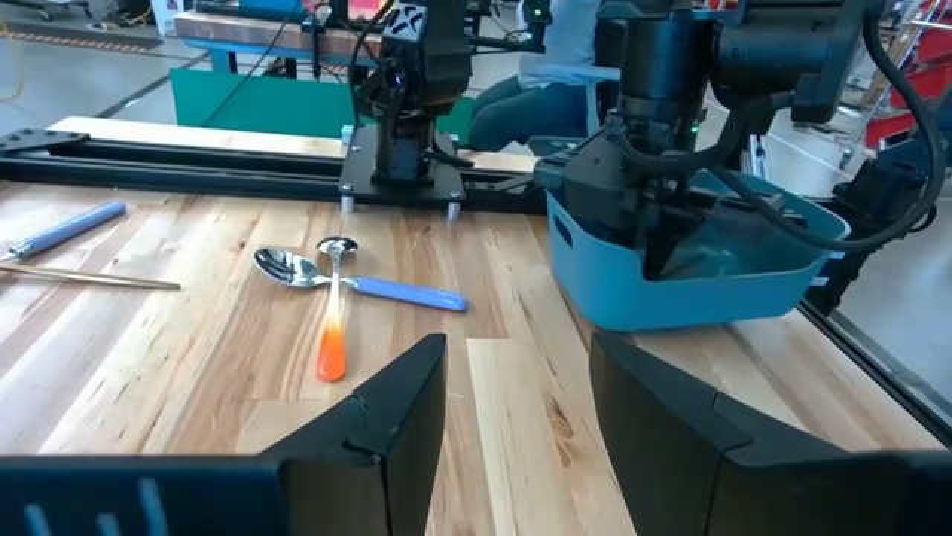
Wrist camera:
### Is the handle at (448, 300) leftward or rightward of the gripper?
Left, as far as I can tell.

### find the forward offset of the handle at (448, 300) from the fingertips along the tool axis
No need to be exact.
Around 0.25 m forward.

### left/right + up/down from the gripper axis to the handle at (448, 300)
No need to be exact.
Move 0.03 m left and 0.09 m down.

